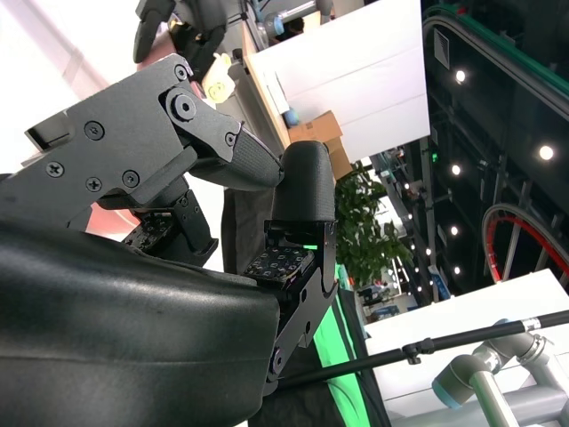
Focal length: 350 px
Let me check the distance from the spot at <337, 118> to the spot at <462, 237>. Give it in m.
3.44 metres
How far from the spot at <444, 27> is the spot at <451, 255> (m)?
3.03 metres
The spot at <390, 382> — depth (m)?
1.78 metres
How much larger is the depth of the spot at <504, 109> than that of the spot at <337, 118> (m)?
0.98 metres
Work out how far the spot at <451, 255> is from the camera's viewpoint. Give it in m.
5.10 metres
What distance separates the spot at <462, 237> from the camera (m)?
5.01 metres
